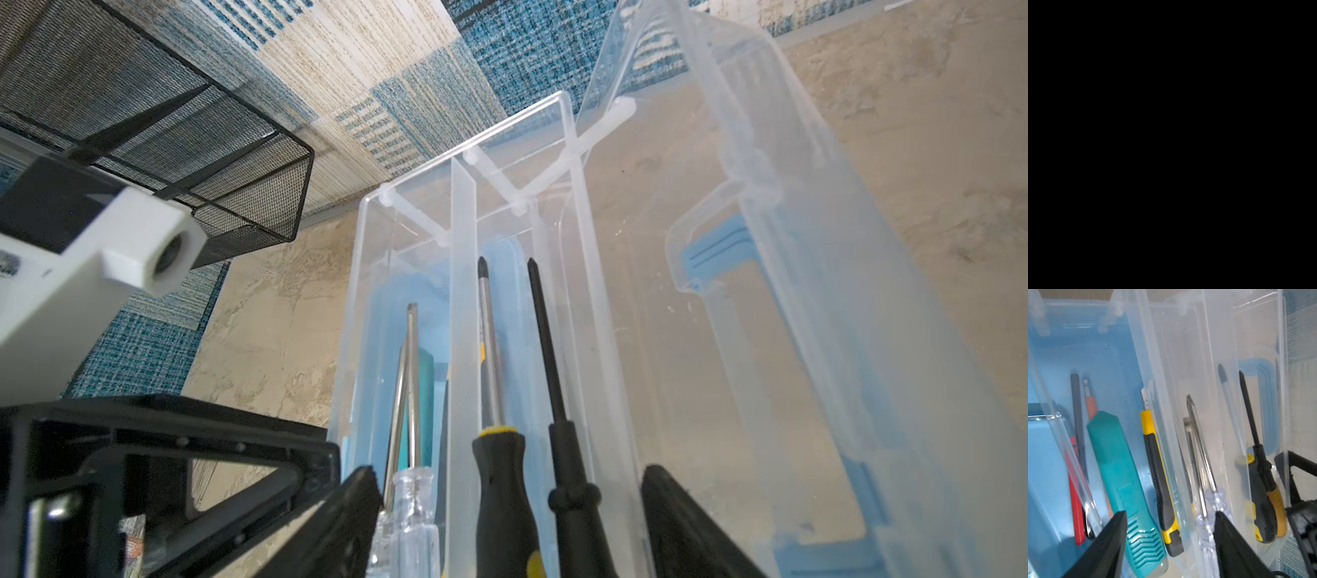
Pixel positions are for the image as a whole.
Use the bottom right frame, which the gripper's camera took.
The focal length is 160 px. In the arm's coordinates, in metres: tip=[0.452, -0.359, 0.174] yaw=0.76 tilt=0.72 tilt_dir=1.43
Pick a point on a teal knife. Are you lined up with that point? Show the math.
Teal knife: pixel (1122, 476)
Spot straight below the gripper: (1131, 489)
Gap right in the picture ≈ -0.007 m
Gap up in the picture ≈ 0.011 m
Picture right, in the arm's axes = (cos(yaw), sin(yaw)) = (cos(0.76), sin(0.76)) = (0.725, 0.689)
Picture up, in the arm's axes = (-sin(yaw), cos(yaw)) = (-0.689, 0.725)
Move = gap right * picture right + gap up * picture up = -0.007 * (0.725, 0.689) + 0.011 * (-0.689, 0.725) = (-0.013, 0.003) m
Goal = tip + move = (0.452, -0.359) + (-0.013, 0.003) = (0.439, -0.356) m
Distance to move = sqrt((-0.013)^2 + 0.003^2) = 0.013 m
Lined up (within 0.02 m)? 0.013 < 0.02, so yes
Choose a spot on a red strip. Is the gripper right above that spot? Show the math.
Red strip: pixel (1076, 501)
Spot straight below the gripper: (1131, 489)
Gap right in the picture ≈ -0.034 m
Gap up in the picture ≈ -0.038 m
Picture right, in the arm's axes = (cos(yaw), sin(yaw)) = (cos(0.76), sin(0.76)) = (0.725, 0.689)
Picture up, in the arm's axes = (-sin(yaw), cos(yaw)) = (-0.689, 0.725)
Move = gap right * picture right + gap up * picture up = -0.034 * (0.725, 0.689) + (-0.038) * (-0.689, 0.725) = (0.002, -0.051) m
Goal = tip + move = (0.452, -0.359) + (0.002, -0.051) = (0.454, -0.410) m
Distance to move = sqrt(0.002^2 + (-0.051)^2) = 0.051 m
Lined up (within 0.02 m)? 0.051 >= 0.02, so no
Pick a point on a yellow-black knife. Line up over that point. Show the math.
Yellow-black knife: pixel (1160, 476)
Spot straight below the gripper: (1131, 489)
Gap right in the picture ≈ 0.026 m
Gap up in the picture ≈ 0.006 m
Picture right, in the arm's axes = (cos(yaw), sin(yaw)) = (cos(0.76), sin(0.76)) = (0.725, 0.689)
Picture up, in the arm's axes = (-sin(yaw), cos(yaw)) = (-0.689, 0.725)
Move = gap right * picture right + gap up * picture up = 0.026 * (0.725, 0.689) + 0.006 * (-0.689, 0.725) = (0.015, 0.022) m
Goal = tip + move = (0.452, -0.359) + (0.015, 0.022) = (0.467, -0.337) m
Distance to move = sqrt(0.015^2 + 0.022^2) = 0.027 m
Lined up to begin with (within 0.02 m)? 0.027 >= 0.02, so no
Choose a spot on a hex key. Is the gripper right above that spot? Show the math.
Hex key: pixel (1032, 415)
Spot straight below the gripper: (1131, 489)
Gap right in the picture ≈ -0.073 m
Gap up in the picture ≈ 0.061 m
Picture right, in the arm's axes = (cos(yaw), sin(yaw)) = (cos(0.76), sin(0.76)) = (0.725, 0.689)
Picture up, in the arm's axes = (-sin(yaw), cos(yaw)) = (-0.689, 0.725)
Move = gap right * picture right + gap up * picture up = -0.073 * (0.725, 0.689) + 0.061 * (-0.689, 0.725) = (-0.095, -0.006) m
Goal = tip + move = (0.452, -0.359) + (-0.095, -0.006) = (0.357, -0.365) m
Distance to move = sqrt((-0.095)^2 + (-0.006)^2) = 0.095 m
Lined up (within 0.02 m)? 0.095 >= 0.02, so no
